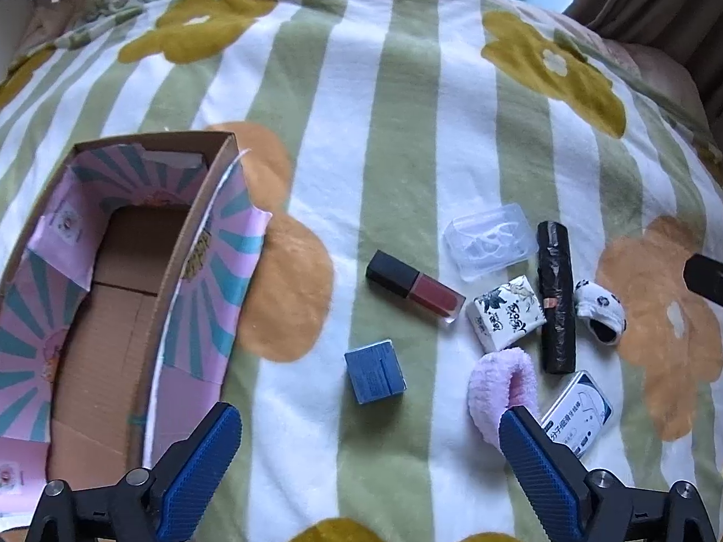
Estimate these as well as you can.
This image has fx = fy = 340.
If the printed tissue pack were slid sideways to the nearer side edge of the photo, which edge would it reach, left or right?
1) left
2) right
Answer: 2
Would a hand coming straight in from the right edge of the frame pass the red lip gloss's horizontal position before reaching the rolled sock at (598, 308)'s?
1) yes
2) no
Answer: 2
